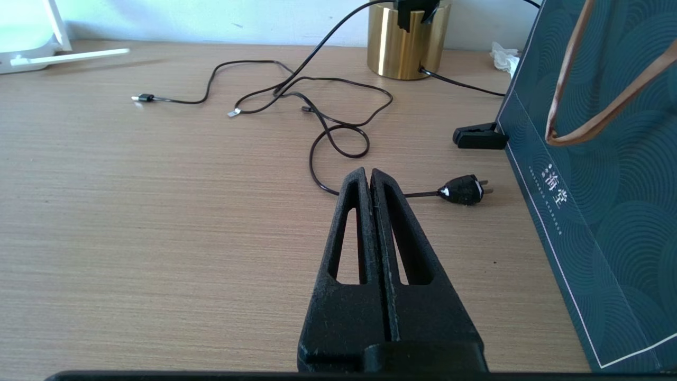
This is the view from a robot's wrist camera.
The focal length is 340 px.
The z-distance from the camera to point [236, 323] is 281 mm.
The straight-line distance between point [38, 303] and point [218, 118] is 288 mm.
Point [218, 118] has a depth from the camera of 479 mm.
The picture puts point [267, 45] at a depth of 631 mm.
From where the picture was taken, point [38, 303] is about 295 mm away.
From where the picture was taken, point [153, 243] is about 337 mm away.
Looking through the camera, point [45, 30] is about 579 mm away.
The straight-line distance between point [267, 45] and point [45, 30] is 374 mm.
